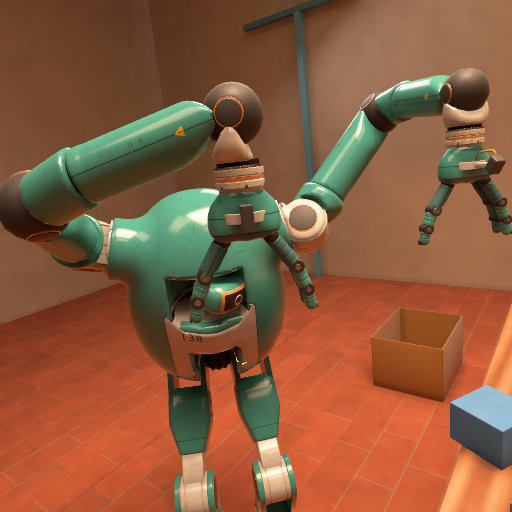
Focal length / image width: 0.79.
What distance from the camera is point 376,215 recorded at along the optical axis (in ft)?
12.266

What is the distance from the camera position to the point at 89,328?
3464 millimetres

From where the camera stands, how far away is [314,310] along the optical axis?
10.825 feet

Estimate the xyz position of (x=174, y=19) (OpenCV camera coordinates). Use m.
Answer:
(-0.910, -2.640, 4.567)

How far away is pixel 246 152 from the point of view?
18.20 inches

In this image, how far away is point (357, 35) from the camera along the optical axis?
11.311 ft

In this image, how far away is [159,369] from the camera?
2612mm

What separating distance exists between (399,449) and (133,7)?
520.9 cm

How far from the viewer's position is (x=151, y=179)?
1.626 feet

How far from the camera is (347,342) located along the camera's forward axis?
269.0 centimetres

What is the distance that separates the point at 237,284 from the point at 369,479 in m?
1.152

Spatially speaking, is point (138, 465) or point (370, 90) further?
point (370, 90)

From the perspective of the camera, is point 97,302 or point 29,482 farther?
point 97,302

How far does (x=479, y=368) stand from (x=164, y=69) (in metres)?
4.482

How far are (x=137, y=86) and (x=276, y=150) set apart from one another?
198.1cm

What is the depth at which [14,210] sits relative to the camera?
20.10 inches

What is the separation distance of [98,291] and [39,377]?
194.0 centimetres

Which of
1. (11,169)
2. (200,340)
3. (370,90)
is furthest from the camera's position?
(11,169)

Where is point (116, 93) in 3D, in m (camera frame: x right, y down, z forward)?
(-1.583, -1.845, 4.644)

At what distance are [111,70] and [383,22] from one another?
9.660ft

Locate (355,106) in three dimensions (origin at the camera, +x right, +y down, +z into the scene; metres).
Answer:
(0.877, -1.318, 3.606)

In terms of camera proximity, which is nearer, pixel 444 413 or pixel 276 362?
pixel 444 413

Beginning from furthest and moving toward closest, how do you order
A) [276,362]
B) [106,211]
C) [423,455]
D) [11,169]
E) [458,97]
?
1. [106,211]
2. [11,169]
3. [276,362]
4. [423,455]
5. [458,97]
